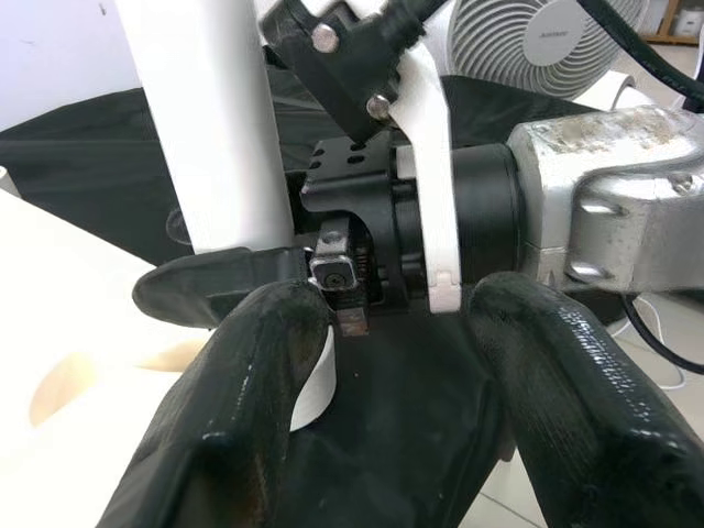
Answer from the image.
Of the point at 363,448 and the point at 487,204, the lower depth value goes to the point at 487,204.
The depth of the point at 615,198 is 12 cm.
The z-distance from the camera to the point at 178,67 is 12 cm.
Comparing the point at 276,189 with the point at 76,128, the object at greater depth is the point at 76,128.
